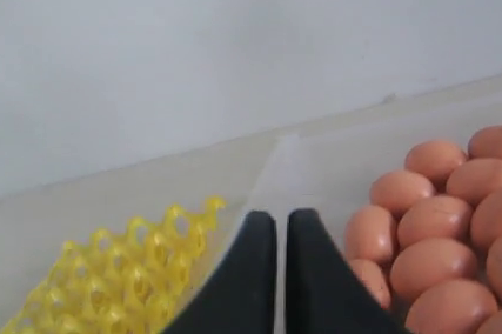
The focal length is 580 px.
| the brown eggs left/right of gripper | right |
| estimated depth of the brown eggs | 396 mm |
